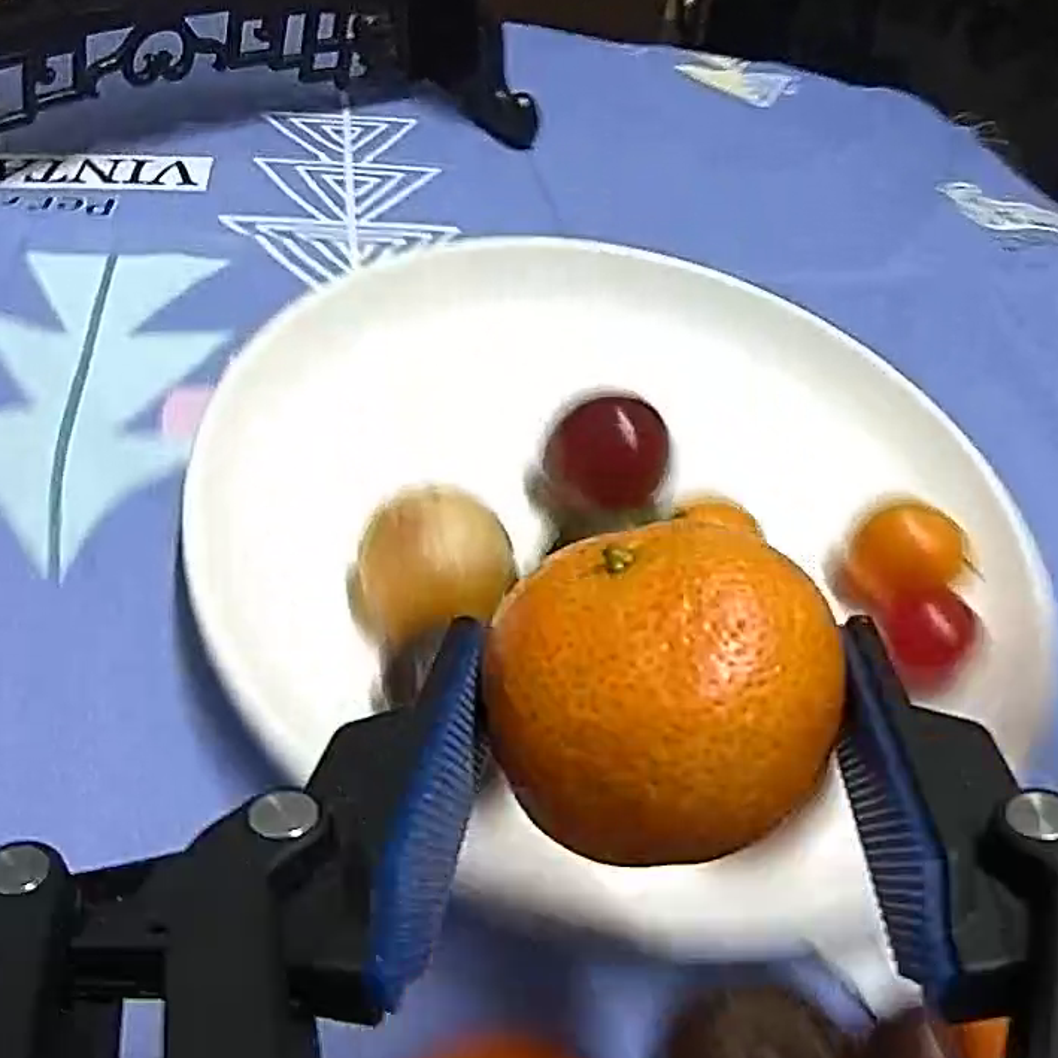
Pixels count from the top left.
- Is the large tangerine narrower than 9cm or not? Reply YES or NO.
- YES
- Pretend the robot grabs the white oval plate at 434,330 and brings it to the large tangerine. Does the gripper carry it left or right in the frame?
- right
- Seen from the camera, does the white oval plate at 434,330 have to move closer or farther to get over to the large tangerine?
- closer
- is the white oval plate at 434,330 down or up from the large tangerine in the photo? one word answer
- up
